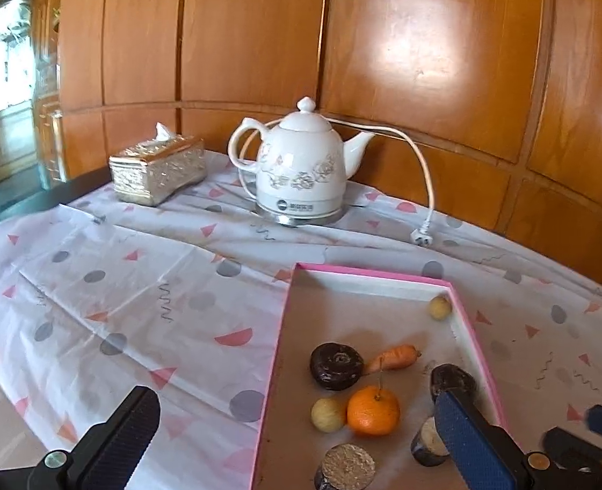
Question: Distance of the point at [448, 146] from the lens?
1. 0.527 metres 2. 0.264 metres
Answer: 1. 0.527 metres

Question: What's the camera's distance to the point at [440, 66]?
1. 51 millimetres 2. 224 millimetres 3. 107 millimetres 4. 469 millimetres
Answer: 4. 469 millimetres

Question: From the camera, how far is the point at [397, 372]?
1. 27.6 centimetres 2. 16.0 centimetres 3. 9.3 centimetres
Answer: 1. 27.6 centimetres

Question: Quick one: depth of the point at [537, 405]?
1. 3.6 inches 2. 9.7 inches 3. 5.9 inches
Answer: 2. 9.7 inches

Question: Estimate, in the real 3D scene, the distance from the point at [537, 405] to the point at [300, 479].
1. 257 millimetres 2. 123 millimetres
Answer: 1. 257 millimetres

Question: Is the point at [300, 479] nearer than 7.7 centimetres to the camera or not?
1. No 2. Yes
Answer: 1. No

